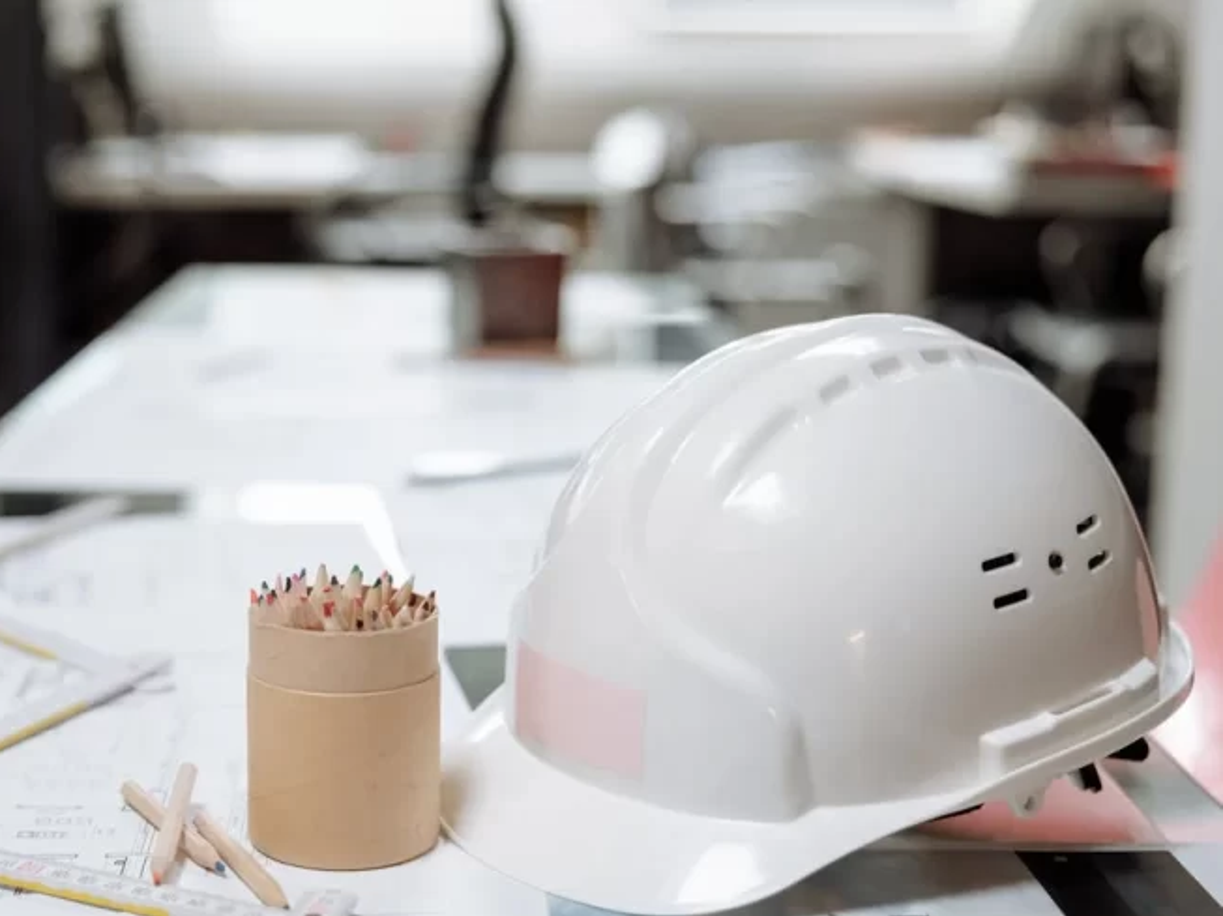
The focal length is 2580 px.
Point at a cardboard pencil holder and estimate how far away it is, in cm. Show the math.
Pixel: (343, 744)
Opposite edges: (341, 870), (345, 632)
Span in the image = sqrt((345 - 341)^2 + (870 - 632)^2) = 238 px
Actual span ≈ 9.6 cm
Distance from the camera = focal length * actual span / span in the image = 2580 * 9.6 / 238 = 104.1 cm
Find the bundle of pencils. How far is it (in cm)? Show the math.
Pixel: (339, 602)
Opposite edges: (251, 600), (437, 605)
Span in the image = sqrt((437 - 251)^2 + (605 - 600)^2) = 186 px
Actual span ≈ 7.5 cm
Distance from the camera = focal length * actual span / span in the image = 2580 * 7.5 / 186 = 104.0 cm
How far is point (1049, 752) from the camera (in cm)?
104.2
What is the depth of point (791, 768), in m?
1.02
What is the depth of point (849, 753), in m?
1.02
